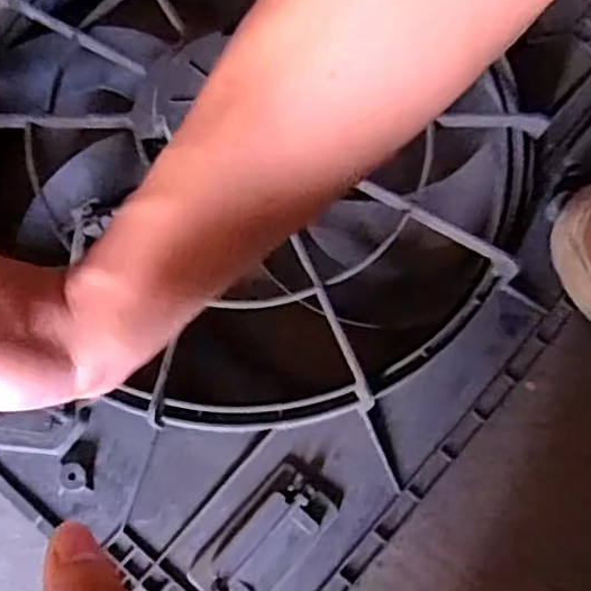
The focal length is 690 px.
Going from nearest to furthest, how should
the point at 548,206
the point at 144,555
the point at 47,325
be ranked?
the point at 47,325 < the point at 144,555 < the point at 548,206

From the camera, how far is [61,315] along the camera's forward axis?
0.270m

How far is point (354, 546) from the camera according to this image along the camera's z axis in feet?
1.726

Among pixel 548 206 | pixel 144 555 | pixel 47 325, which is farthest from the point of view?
pixel 548 206

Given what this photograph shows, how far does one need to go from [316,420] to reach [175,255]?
299 mm

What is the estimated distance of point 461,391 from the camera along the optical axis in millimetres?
564

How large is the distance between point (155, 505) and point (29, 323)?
30.2 centimetres

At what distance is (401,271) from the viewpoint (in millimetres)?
609

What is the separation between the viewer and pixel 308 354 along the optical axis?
0.561 meters

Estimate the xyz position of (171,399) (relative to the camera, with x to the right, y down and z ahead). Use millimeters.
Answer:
(-96, 81, 518)

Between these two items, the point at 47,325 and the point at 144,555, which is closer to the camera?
the point at 47,325

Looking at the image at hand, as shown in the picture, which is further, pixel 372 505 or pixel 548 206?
pixel 548 206

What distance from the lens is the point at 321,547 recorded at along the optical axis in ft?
1.725

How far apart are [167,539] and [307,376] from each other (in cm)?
16.7

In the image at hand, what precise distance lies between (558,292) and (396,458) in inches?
7.94

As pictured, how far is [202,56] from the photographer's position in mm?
551

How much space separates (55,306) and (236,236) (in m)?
0.077

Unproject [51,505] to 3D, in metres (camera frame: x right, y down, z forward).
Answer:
(-0.192, 0.166, 0.521)

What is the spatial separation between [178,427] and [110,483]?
69 mm

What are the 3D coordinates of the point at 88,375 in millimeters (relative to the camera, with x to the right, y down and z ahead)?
(-86, 34, 279)

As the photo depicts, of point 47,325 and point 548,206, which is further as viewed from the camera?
point 548,206

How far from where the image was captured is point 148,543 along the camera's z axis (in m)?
0.516

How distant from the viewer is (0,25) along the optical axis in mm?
589
